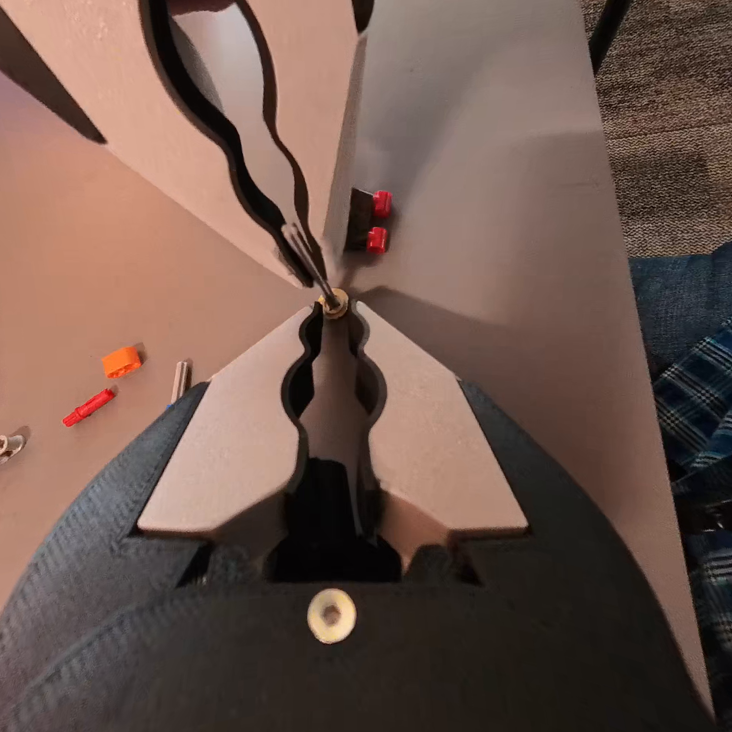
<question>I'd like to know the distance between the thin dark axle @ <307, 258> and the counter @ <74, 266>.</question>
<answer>145 millimetres</answer>
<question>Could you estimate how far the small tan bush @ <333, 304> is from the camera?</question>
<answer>145 millimetres</answer>
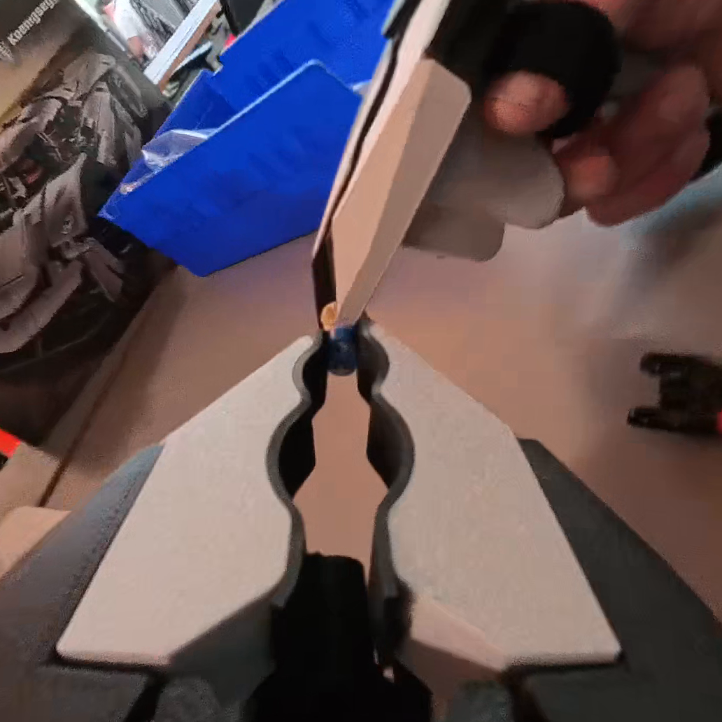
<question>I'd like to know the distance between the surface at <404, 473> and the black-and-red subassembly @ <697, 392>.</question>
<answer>128 millimetres</answer>
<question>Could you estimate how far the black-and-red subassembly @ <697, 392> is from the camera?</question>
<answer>174 millimetres</answer>
